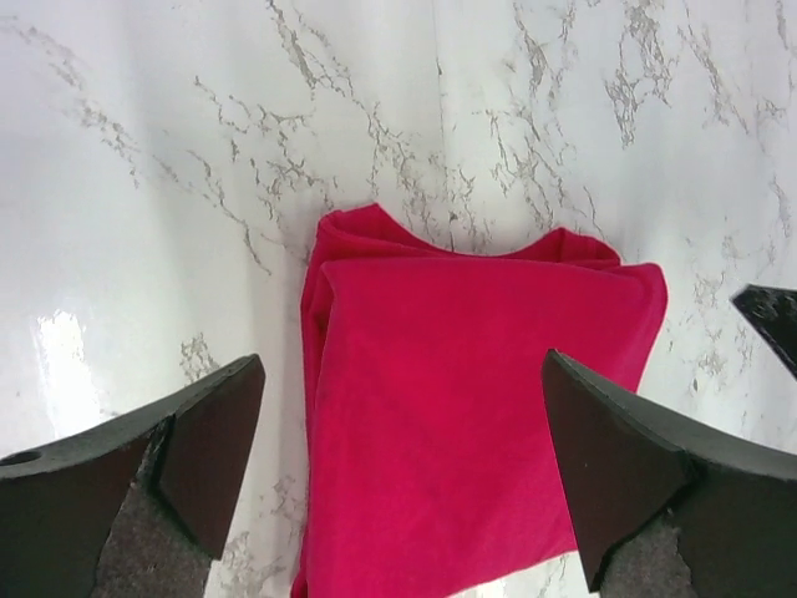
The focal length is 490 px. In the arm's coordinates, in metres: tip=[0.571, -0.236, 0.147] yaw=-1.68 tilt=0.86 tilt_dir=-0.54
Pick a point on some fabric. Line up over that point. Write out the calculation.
Fabric: at (436, 501)
Where the gripper would land: (307, 314)
Gap right in the image ≈ 0.069 m
Gap up in the image ≈ -0.112 m
Image right, in the arm's axes = (cos(yaw), sin(yaw)) = (cos(-1.68), sin(-1.68)) = (-0.109, -0.994)
Image up, in the arm's axes = (-sin(yaw), cos(yaw)) = (0.994, -0.109)
Move = gap right × image right + gap up × image up = 0.069 × (-0.109, -0.994) + (-0.112) × (0.994, -0.109) = (-0.119, -0.056) m
Target = tip + move = (0.571, -0.236) + (-0.119, -0.056) = (0.452, -0.292) m
Length of the move = √((-0.119)² + (-0.056)²) = 0.132 m
Lined up before the move (within 0.02 m)? 0.132 ≥ 0.02, so no
